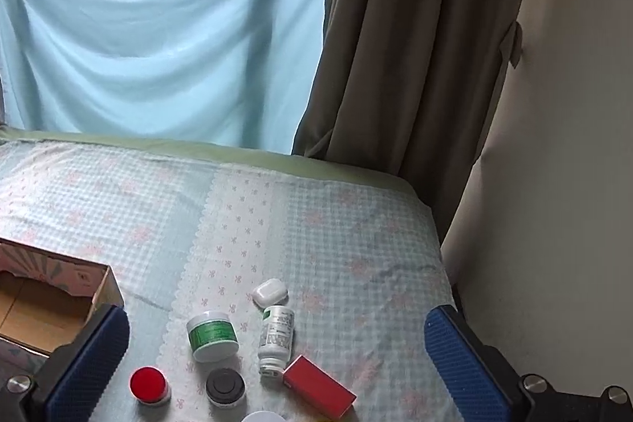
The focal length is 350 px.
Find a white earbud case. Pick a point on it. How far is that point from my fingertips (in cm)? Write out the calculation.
Where the fingertips would meet: pixel (277, 306), depth ~ 12.9 cm
White earbud case: pixel (270, 292), depth ~ 58.0 cm
Ahead = object depth - fingertip depth = 58.0 - 12.9 = 45.1 cm
Right of the fingertips ~ -0.8 cm
Down from the fingertips ~ 10.3 cm
Straight-line distance = sqrt(ahead**2 + right**2 + down**2) = sqrt(45.1**2 + (-0.8)**2 + 10.3**2) = 46.3 cm
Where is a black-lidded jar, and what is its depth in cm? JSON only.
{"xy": [224, 388], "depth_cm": 42.2}
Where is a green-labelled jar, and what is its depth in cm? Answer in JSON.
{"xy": [213, 336], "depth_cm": 46.1}
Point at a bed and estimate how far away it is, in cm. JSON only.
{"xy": [332, 230], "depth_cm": 72.2}
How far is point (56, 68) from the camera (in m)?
1.027
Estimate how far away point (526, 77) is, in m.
0.599
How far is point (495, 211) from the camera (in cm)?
72.1
